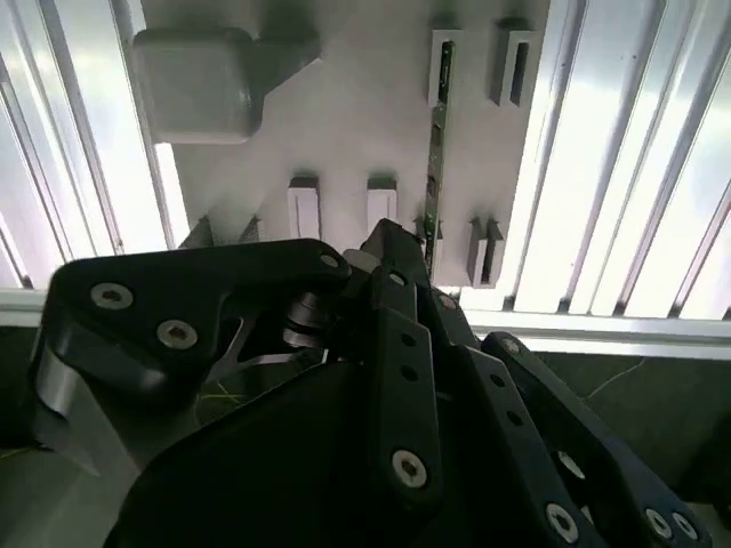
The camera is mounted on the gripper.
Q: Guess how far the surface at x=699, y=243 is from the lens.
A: Approximately 0.293 m.
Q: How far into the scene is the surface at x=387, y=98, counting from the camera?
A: Approximately 0.250 m.
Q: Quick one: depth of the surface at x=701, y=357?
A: Approximately 0.341 m.
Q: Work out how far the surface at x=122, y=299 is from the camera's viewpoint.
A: Approximately 0.074 m.
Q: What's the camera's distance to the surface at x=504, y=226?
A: Approximately 0.288 m.
